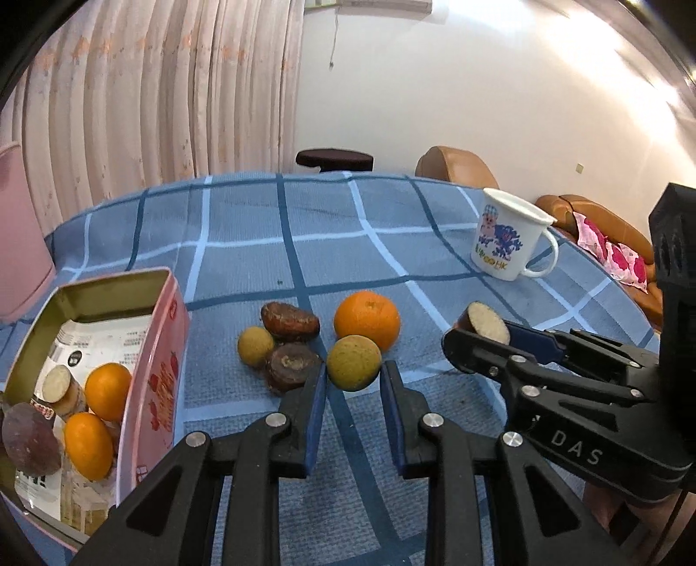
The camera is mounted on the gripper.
Tell me the width of the yellow-green fruit in the real world.
A. 0.024 meters
B. 0.011 meters
Answer: A
What's the depth to the orange?
A. 0.092 meters
B. 0.173 meters
C. 0.049 meters
D. 0.026 meters
Answer: B
distance the yellow-green fruit at x=353, y=362 and the tabletop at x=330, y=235
A. 0.540 meters
B. 0.820 meters
C. 0.234 meters
D. 0.356 meters
Answer: C
what depth is the tabletop at
A. 0.077 meters
B. 0.652 meters
C. 0.320 meters
D. 0.157 meters
Answer: C
What's the camera's distance to the yellow-green fruit?
A. 0.112 meters
B. 0.185 meters
Answer: A
